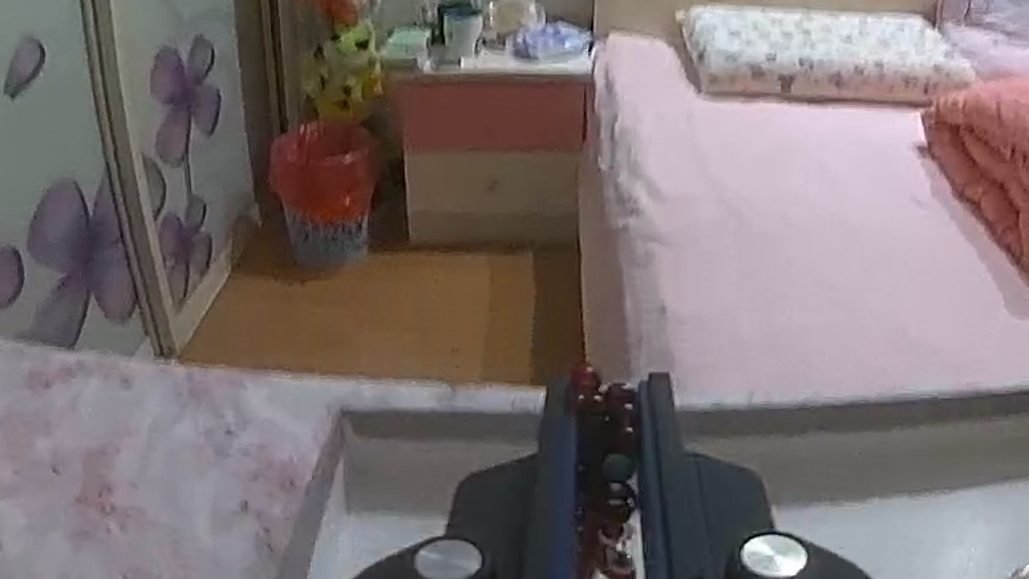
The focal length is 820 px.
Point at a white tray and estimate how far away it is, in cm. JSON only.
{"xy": [939, 496], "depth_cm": 29.9}
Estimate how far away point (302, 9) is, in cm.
195.8
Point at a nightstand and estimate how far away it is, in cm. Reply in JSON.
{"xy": [489, 130], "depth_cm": 189.4}
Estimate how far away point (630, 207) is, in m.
1.279
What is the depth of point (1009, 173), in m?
1.199
